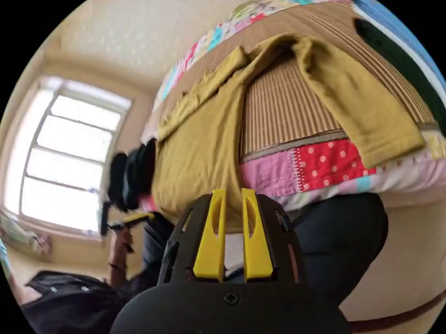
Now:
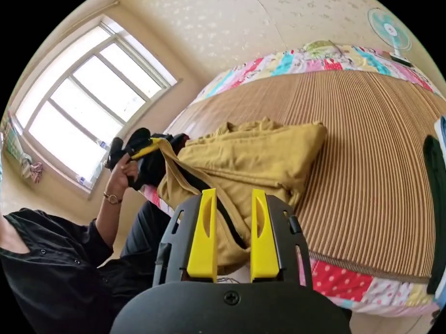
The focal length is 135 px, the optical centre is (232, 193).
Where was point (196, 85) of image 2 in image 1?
[148, 96]
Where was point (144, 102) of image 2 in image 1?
[111, 136]
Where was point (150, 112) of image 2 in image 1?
[120, 141]
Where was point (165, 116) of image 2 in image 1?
[133, 137]
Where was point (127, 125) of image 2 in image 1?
[106, 162]
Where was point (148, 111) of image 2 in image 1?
[118, 140]
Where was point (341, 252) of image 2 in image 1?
[315, 126]
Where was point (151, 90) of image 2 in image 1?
[113, 122]
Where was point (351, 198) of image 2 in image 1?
[299, 87]
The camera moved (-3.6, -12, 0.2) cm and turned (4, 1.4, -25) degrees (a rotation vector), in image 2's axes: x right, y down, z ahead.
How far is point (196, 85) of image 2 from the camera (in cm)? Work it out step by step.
Match in image 1: (148, 96)
Lens distortion: too large to triangulate
Depth ≈ 159.4 cm
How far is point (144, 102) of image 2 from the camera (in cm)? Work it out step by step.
Match in image 1: (111, 136)
Lens distortion: too large to triangulate
Depth ≈ 137.5 cm
